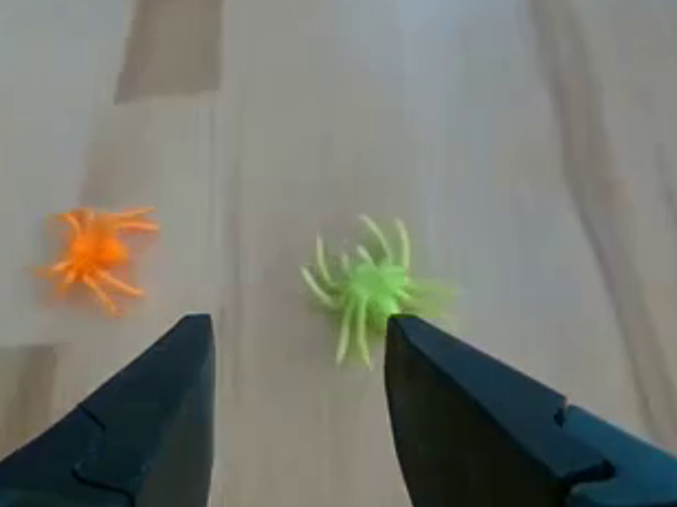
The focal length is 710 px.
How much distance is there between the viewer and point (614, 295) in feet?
0.518

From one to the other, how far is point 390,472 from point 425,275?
0.043 meters

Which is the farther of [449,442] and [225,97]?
[225,97]

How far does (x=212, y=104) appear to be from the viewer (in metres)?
0.191

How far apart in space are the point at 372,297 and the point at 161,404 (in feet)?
0.304

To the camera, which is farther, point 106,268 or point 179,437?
point 106,268

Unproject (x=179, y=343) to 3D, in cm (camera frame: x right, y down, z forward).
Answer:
(-2.1, 1.2, 9.2)

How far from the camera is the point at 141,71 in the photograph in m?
0.199

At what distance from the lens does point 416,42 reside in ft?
0.628

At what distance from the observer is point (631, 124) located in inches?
6.87

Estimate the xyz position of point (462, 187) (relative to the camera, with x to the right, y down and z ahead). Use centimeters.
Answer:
(2.8, -1.6, 17.2)

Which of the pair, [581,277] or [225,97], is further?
[225,97]

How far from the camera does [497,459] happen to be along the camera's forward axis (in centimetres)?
7.4

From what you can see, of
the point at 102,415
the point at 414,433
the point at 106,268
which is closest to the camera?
the point at 102,415

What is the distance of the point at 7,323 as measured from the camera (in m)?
0.169

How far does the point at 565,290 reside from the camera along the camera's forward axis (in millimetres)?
159

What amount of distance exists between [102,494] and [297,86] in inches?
5.87

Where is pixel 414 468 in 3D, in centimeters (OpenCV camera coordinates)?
(0.9, 2.8, 9.6)

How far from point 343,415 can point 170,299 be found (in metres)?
0.049

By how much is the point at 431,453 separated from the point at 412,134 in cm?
10.5

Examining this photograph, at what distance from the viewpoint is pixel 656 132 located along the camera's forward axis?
0.173m

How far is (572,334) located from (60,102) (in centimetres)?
14.8

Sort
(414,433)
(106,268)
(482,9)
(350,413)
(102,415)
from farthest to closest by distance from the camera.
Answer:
(482,9)
(106,268)
(350,413)
(414,433)
(102,415)
